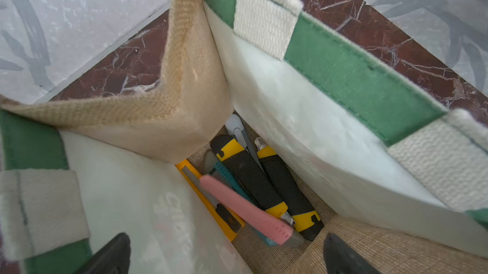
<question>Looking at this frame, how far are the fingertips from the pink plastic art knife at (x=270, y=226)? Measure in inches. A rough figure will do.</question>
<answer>7 inches.</answer>
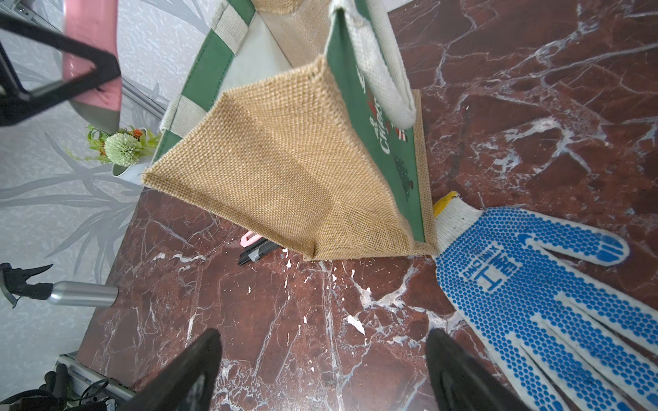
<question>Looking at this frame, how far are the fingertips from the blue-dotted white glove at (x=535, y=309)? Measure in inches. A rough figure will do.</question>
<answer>9 inches.</answer>
